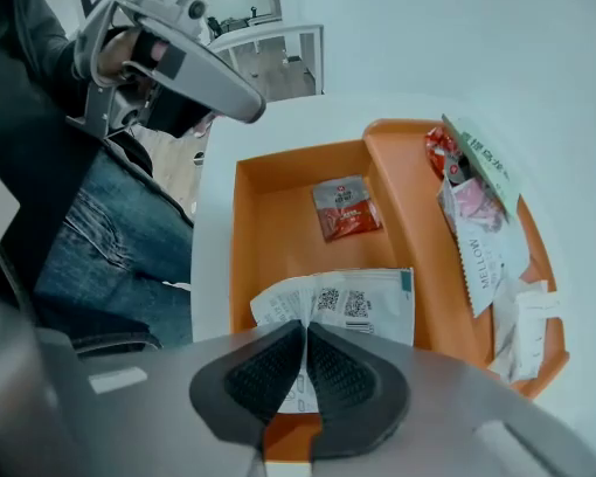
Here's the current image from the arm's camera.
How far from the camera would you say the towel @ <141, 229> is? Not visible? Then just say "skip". skip
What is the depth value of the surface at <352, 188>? 7.2 inches.
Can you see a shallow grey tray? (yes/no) No.
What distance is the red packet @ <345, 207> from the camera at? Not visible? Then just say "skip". 7.0 inches.
